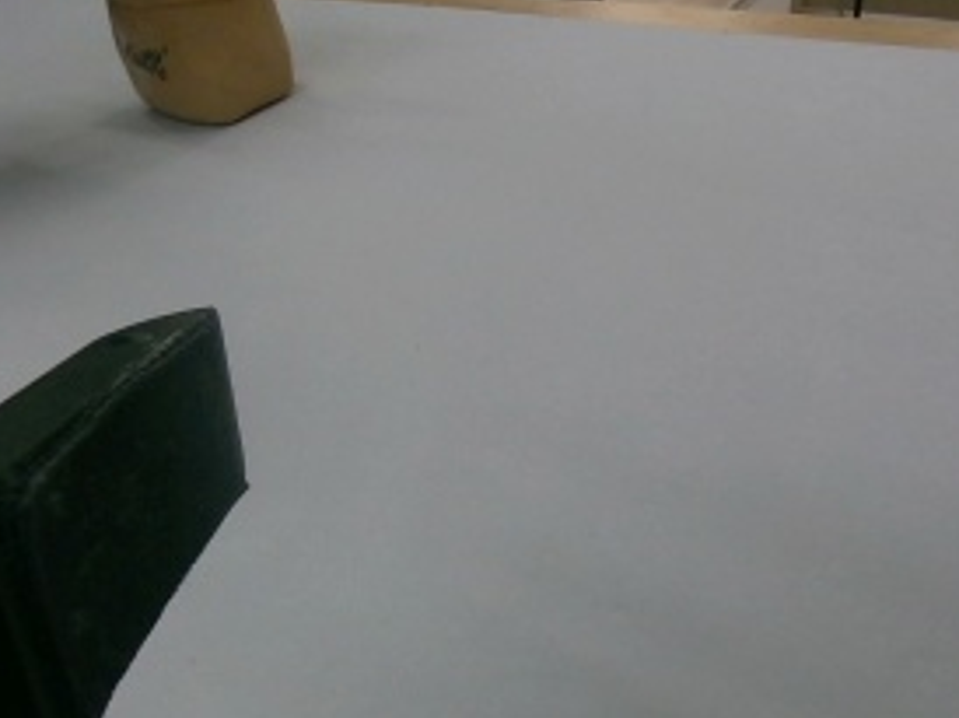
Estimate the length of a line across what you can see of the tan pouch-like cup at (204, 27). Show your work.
Real span ≈ 7.5 cm
Opposite edges: (121, 51), (273, 9)
Apparent span = sqrt((273 - 121)^2 + (51 - 9)^2) = 158 px
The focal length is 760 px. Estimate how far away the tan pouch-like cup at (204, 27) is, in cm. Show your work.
Distance from the camera = focal length * real span / apparent span = 760 * 7.5 / 158 = 36.1 cm
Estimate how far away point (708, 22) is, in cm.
48.9
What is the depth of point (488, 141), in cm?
34.1
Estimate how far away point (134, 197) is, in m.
0.328
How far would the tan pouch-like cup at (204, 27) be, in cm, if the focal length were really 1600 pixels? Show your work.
Distance from the camera = focal length * real span / apparent span = 1600 * 7.5 / 158 = 75.9 cm
